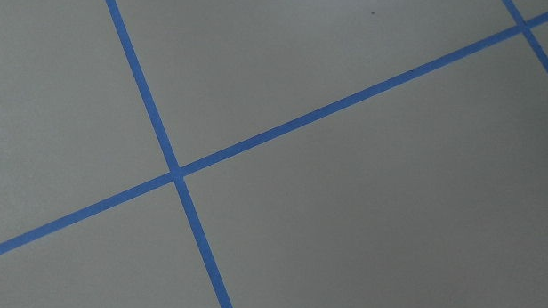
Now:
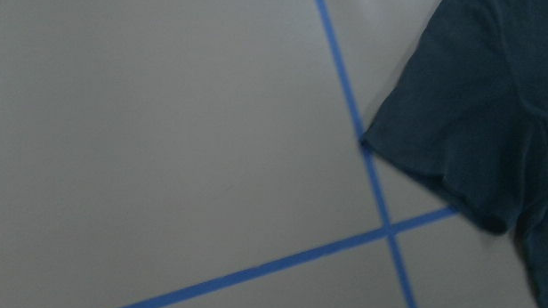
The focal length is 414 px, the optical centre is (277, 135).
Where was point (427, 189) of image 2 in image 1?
out of view
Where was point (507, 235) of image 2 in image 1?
out of view
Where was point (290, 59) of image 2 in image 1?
out of view
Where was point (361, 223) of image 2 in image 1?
[495, 22]
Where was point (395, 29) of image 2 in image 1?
out of view
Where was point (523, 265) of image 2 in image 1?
out of view
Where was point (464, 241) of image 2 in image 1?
out of view
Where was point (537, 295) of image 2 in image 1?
out of view
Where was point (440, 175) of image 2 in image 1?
out of view
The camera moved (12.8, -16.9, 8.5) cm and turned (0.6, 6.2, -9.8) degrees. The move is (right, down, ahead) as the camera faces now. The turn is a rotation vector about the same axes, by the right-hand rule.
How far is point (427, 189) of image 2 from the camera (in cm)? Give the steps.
Same point in image 1: out of view, so can't triangulate
Depth by eye ≈ 42.3 cm
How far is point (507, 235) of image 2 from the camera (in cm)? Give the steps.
Same point in image 1: out of view, so can't triangulate
Depth by eye ≈ 42.5 cm
